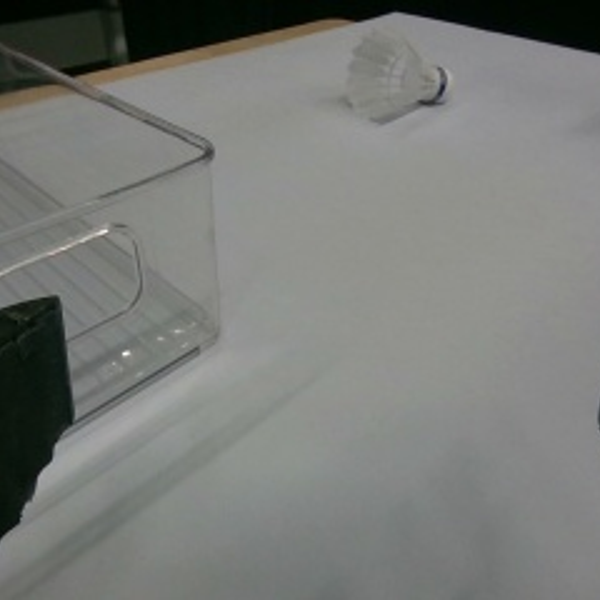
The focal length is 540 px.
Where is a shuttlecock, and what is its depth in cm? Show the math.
Location: (393, 81)
Endpoints: (354, 54), (419, 104)
Apparent span = √((419 - 354)² + (104 - 54)²) = 82 px
True span ≈ 6.2 cm
Depth = focal length × true span / apparent span = 540 × 6.2 / 82 = 40.8 cm
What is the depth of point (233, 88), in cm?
44.3
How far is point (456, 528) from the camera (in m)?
0.16
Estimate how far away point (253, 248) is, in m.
0.27
